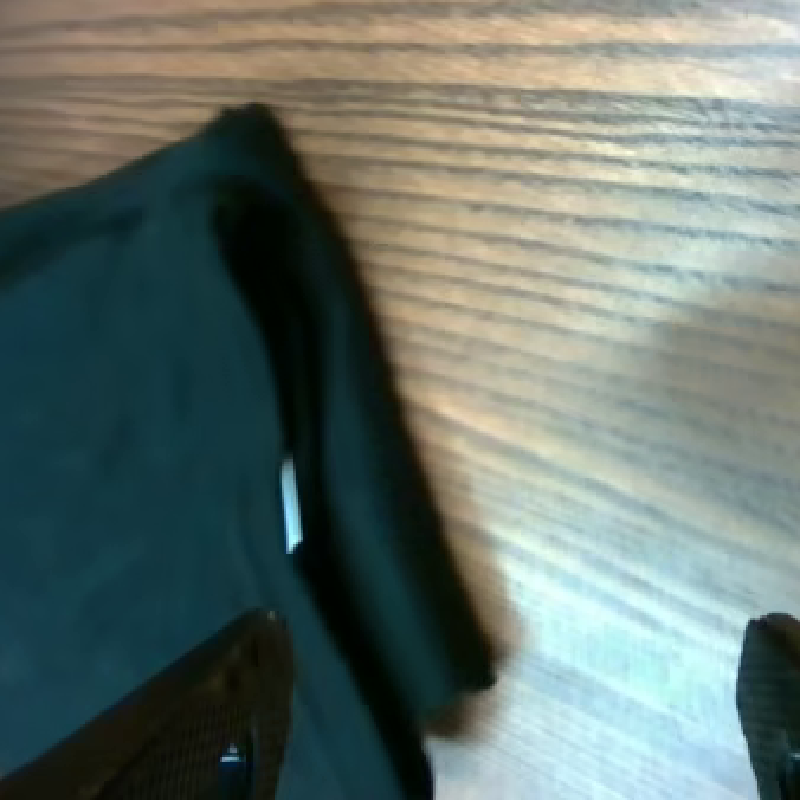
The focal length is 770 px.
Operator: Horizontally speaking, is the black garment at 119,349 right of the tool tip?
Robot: nope
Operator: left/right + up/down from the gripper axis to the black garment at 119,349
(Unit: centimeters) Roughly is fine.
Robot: Shift 12 centimeters to the left and 2 centimeters down.
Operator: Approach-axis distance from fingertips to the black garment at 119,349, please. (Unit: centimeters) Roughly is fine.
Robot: Still 15 centimeters.
